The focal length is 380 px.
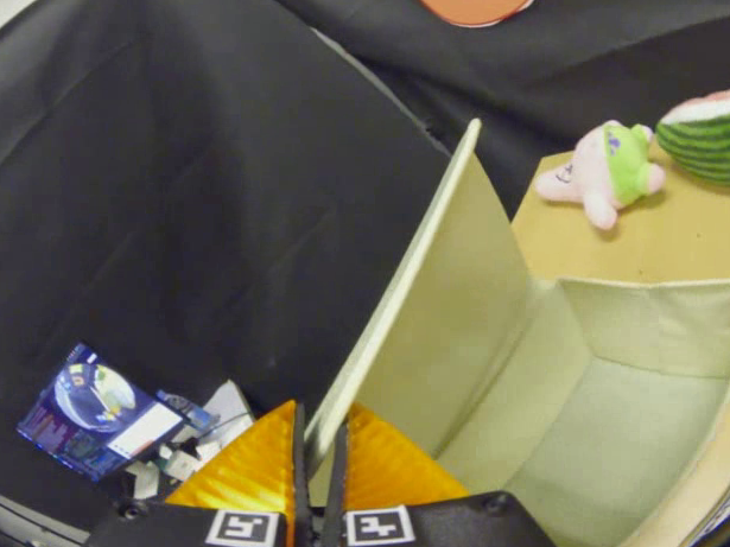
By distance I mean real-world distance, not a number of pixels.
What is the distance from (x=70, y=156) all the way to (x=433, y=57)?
0.877 meters

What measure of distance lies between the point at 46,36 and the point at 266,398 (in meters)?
1.283

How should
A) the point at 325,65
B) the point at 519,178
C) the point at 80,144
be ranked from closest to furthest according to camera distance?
1. the point at 80,144
2. the point at 325,65
3. the point at 519,178

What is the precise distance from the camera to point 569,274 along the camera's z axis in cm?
55.8

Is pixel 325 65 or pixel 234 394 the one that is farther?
pixel 234 394

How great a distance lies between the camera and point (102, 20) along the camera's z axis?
0.548 meters

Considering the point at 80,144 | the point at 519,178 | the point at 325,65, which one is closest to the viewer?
the point at 80,144

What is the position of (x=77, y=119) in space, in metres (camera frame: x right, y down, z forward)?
(-0.635, -0.393, 0.608)

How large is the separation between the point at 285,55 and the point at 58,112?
1.880 ft

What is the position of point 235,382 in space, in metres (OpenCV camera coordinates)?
(-0.345, 0.353, 0.975)

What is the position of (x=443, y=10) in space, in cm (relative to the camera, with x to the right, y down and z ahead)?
(19.3, -61.7, 59.9)

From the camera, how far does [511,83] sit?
0.698 metres

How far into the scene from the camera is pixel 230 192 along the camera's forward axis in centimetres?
81.5

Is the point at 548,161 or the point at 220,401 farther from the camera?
the point at 220,401

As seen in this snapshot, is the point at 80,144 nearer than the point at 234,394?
Yes

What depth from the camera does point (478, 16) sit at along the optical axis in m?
0.574

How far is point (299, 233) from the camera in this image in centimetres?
91.7

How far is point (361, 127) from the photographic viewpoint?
887 millimetres

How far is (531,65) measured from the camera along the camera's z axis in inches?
24.64

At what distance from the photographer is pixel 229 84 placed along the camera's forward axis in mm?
733

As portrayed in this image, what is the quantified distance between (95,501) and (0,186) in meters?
1.135

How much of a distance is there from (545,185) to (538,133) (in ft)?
0.688

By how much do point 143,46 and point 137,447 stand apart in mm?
1110
